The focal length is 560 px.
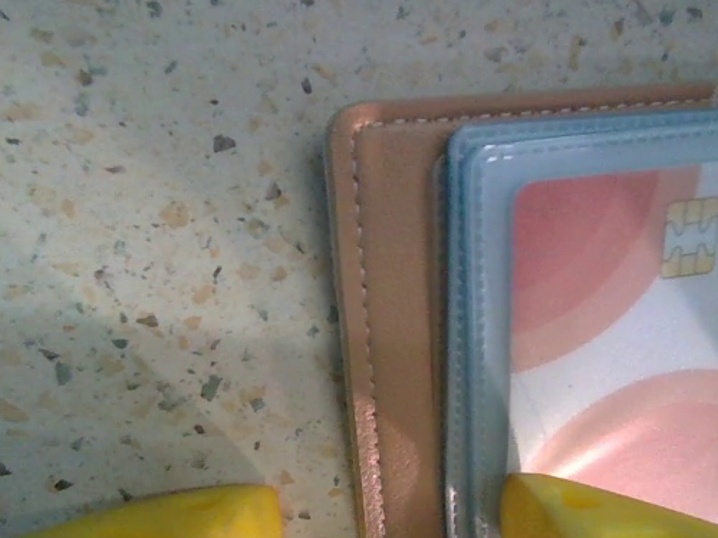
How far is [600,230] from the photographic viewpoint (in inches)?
3.05

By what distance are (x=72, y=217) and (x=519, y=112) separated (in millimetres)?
65

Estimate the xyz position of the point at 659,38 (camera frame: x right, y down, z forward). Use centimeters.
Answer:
(4.7, -3.6, 8.6)

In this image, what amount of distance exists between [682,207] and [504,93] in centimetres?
3.0

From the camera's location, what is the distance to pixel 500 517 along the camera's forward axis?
9.0cm

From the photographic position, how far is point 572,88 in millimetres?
85

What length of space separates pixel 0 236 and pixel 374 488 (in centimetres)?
6.5

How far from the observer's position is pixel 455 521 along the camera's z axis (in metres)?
0.088

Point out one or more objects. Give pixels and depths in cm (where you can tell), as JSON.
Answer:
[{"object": "clear pocket", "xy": [480, 310]}, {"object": "card holder", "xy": [399, 310], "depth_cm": 8.2}, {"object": "reddish card", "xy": [654, 339], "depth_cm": 8.3}]

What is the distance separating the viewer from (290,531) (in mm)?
90

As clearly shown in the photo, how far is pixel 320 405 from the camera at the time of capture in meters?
0.087

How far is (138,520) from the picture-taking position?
7.1 cm

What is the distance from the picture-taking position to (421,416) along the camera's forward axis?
85 mm

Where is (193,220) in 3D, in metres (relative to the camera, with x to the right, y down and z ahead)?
(-0.023, -0.007, 0.078)

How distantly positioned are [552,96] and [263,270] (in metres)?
0.050
